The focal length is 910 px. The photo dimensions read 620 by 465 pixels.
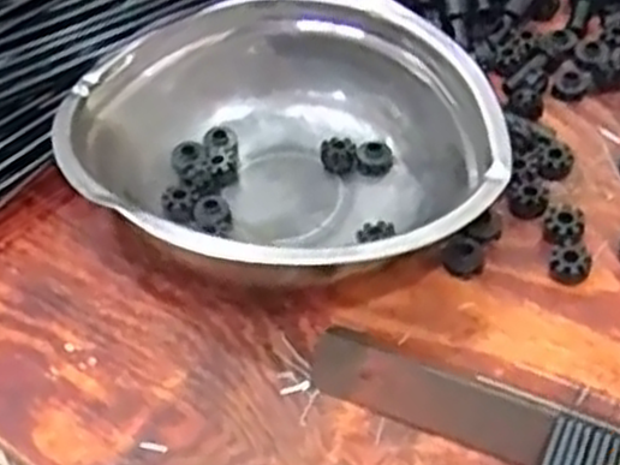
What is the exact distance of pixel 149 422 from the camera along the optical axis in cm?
40.2

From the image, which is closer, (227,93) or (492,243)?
(492,243)

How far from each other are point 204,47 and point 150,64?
0.032 meters

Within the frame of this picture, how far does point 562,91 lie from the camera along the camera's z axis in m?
0.514

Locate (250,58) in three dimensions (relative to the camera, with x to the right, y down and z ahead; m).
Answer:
(-0.033, -0.097, 0.509)

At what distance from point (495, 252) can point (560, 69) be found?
0.137m

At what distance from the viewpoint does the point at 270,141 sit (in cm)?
52.0

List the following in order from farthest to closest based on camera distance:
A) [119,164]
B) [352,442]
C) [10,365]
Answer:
[119,164] > [10,365] > [352,442]

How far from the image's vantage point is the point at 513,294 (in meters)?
0.432

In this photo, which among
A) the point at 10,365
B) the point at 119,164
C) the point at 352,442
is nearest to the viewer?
the point at 352,442

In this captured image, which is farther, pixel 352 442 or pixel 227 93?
pixel 227 93

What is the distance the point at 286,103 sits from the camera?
1.696 feet

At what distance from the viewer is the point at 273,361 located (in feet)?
1.375

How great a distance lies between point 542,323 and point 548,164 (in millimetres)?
94

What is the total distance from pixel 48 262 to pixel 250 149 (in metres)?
0.126

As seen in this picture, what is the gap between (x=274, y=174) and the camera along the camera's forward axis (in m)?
0.500

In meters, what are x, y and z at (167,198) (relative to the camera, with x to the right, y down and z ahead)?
(-0.074, -0.017, 0.472)

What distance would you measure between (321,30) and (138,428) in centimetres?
22.9

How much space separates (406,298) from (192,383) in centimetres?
10.8

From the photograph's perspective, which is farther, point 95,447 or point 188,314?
point 188,314

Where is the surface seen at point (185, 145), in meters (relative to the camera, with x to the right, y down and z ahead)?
(-0.068, -0.047, 0.497)

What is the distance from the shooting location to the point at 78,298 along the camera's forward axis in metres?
0.453

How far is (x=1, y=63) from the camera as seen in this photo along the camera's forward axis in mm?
488
